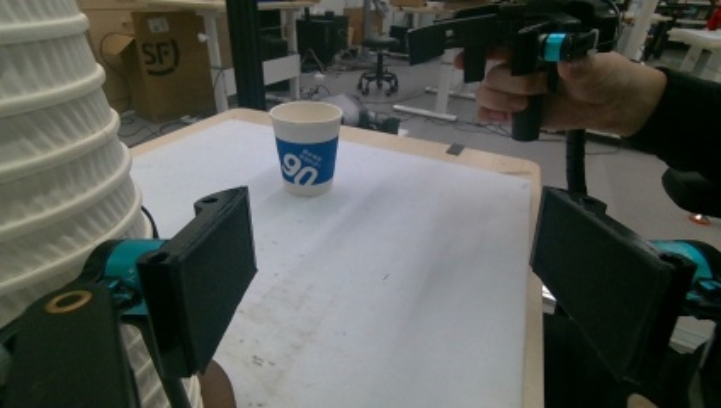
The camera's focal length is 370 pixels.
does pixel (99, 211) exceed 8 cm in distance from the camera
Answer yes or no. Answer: Yes.
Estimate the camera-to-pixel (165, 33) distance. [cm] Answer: 224.7 cm.
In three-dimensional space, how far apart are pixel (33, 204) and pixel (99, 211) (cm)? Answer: 1.8 cm.
